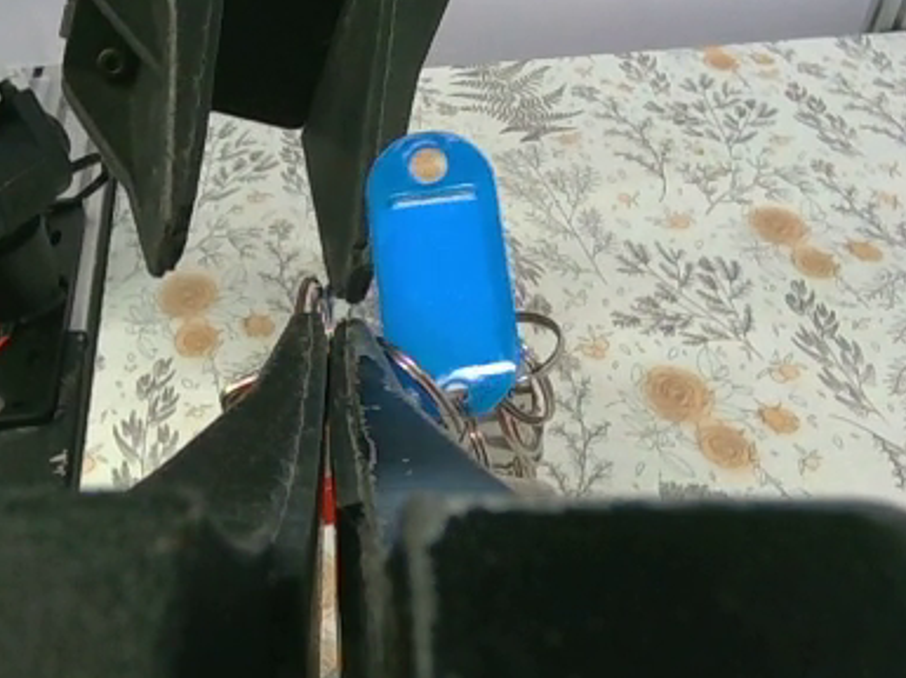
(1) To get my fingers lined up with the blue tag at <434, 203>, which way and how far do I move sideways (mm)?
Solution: 17 millimeters right.
